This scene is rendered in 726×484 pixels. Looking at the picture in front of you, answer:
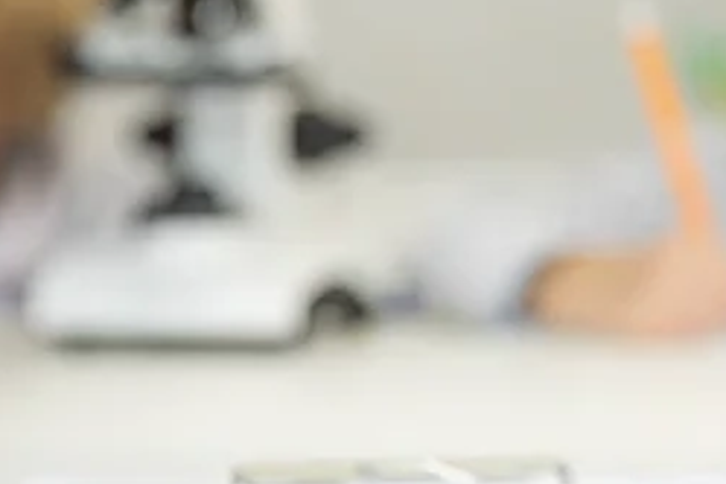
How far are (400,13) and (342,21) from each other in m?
0.06

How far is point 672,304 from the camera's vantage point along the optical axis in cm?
139

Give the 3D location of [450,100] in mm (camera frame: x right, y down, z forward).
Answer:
(87, -142, 2033)

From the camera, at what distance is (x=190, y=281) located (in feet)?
4.33

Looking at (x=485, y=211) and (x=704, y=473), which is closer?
(x=704, y=473)

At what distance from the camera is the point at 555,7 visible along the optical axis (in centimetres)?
201

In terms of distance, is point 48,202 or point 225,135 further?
point 48,202

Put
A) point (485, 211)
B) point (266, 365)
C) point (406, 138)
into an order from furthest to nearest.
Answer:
point (406, 138), point (485, 211), point (266, 365)

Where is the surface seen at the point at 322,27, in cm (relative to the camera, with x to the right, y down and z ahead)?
(-4, -22, 205)

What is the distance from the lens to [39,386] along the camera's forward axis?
1138 millimetres

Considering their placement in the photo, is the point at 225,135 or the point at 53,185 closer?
the point at 225,135

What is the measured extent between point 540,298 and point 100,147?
680 mm

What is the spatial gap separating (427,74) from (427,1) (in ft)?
0.24

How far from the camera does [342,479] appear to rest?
74cm

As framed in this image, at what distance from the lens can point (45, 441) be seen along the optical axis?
0.91 meters

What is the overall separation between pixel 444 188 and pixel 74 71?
2.33ft

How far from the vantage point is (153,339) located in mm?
1328

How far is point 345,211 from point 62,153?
285 mm

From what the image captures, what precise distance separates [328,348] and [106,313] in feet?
0.47

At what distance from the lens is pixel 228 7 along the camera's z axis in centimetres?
134

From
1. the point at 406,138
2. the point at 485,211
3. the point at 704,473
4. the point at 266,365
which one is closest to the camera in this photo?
the point at 704,473

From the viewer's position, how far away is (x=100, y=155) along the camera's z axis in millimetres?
2012

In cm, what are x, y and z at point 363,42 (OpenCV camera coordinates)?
(0, -20, 205)
